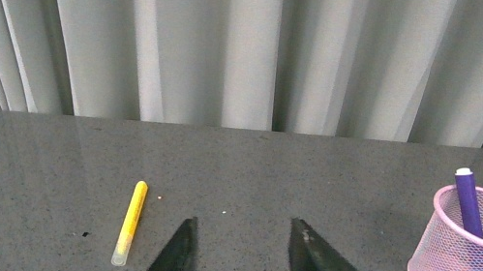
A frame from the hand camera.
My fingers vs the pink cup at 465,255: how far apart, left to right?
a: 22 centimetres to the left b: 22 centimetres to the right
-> b
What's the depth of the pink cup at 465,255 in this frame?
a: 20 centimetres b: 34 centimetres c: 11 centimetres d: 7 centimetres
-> b
